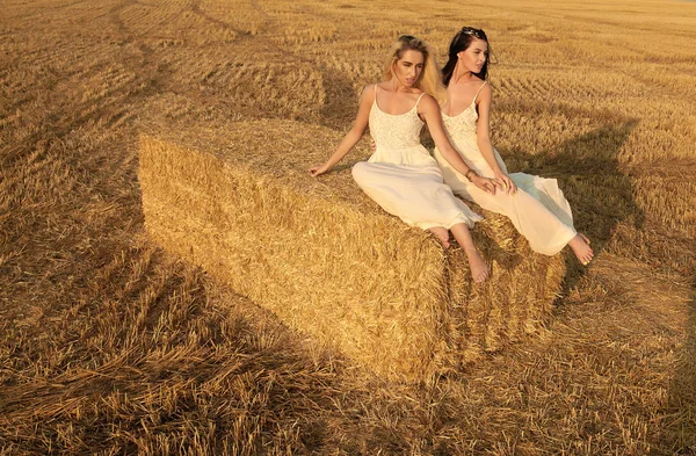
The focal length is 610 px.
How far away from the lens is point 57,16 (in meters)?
27.0

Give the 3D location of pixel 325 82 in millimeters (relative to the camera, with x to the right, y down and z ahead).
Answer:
(-551, -3534, 14922)

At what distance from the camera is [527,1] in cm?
4869

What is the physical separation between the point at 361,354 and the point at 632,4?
57468 mm

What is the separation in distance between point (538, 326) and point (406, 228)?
4.86 feet

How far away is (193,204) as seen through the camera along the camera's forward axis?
18.3 feet

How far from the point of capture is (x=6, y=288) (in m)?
5.07

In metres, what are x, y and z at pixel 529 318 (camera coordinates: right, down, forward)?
(1.32, 0.66, 4.46)

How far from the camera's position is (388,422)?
140 inches

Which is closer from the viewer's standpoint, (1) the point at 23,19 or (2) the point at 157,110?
(2) the point at 157,110

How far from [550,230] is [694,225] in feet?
11.8

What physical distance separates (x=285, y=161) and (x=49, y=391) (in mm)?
2419

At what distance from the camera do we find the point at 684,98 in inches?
570

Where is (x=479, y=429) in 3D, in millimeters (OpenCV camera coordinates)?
(754, 1157, 3508)

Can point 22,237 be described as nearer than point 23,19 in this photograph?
Yes

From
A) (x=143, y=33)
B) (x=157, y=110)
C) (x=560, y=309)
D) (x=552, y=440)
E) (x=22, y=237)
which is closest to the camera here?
(x=552, y=440)

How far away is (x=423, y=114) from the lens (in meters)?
4.48

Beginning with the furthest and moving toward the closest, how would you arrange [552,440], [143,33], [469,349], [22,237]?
[143,33], [22,237], [469,349], [552,440]

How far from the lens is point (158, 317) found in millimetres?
4727

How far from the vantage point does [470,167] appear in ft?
15.1

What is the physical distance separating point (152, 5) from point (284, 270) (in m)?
34.8

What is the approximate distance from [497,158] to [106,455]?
3.41 m

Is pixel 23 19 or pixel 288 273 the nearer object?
pixel 288 273
